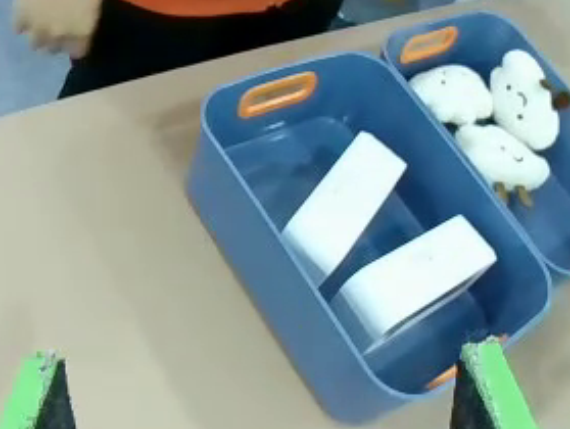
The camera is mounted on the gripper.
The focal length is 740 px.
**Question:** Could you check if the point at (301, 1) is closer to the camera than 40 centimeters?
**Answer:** no

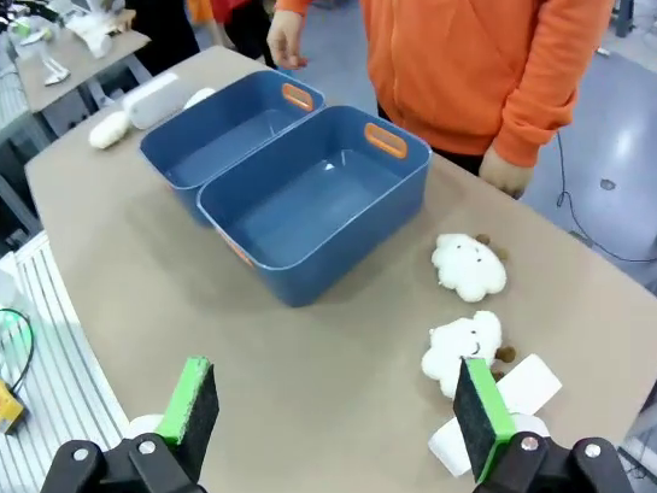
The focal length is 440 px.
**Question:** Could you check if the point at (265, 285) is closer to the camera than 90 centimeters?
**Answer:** yes

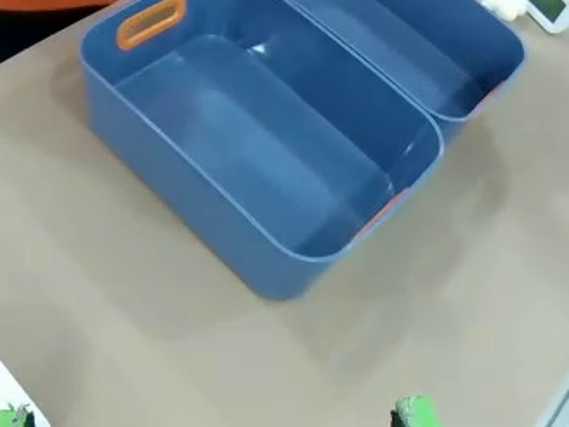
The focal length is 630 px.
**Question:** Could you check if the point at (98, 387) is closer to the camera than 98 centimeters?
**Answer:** yes

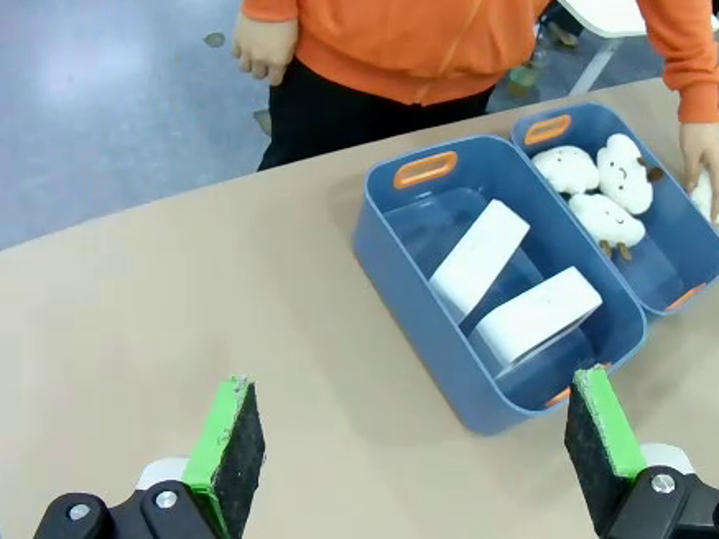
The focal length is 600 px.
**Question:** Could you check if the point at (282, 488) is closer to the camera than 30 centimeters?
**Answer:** no

